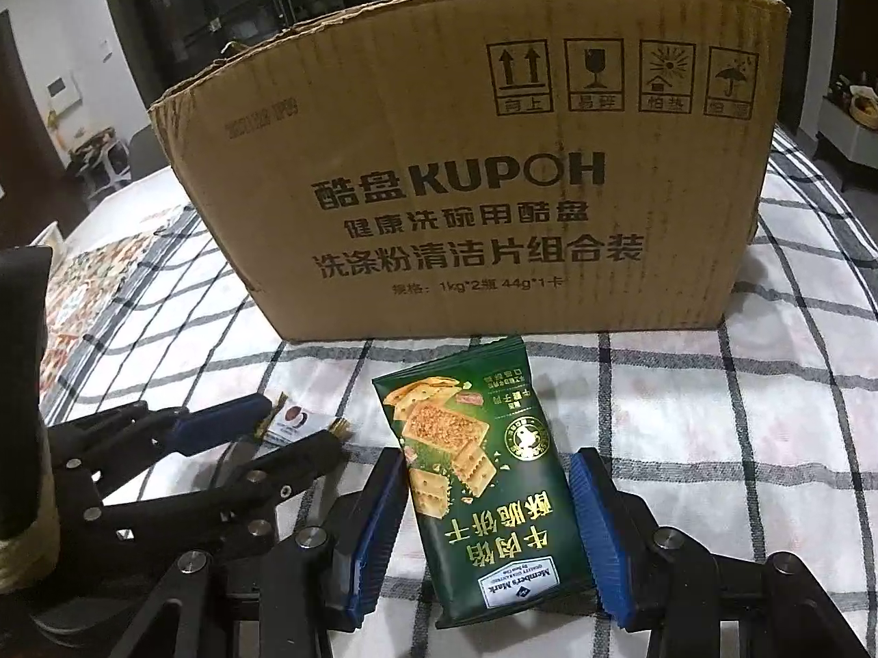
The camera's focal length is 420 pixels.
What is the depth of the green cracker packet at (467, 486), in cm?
12.0
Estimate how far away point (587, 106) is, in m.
0.108
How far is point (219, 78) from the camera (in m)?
0.099
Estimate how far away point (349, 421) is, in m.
0.184
